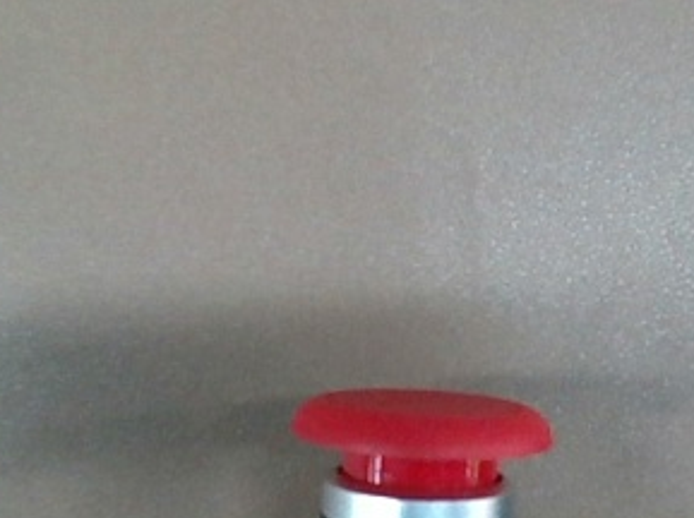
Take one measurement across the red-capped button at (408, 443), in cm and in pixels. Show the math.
Real size ≈ 3.4 cm
Edges: (318, 443), (551, 443)
Size in pixels = 551 - 318 = 233 px
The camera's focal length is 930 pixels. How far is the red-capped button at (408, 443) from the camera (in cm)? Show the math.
Depth = focal length × real size / size in pixels = 930 × 3.4 / 233 = 13.6 cm
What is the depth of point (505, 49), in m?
0.162
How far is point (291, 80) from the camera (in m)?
0.162
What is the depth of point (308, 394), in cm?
16.7
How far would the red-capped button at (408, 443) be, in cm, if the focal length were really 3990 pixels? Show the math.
Depth = focal length × real size / size in pixels = 3990 × 3.4 / 233 = 58.2 cm
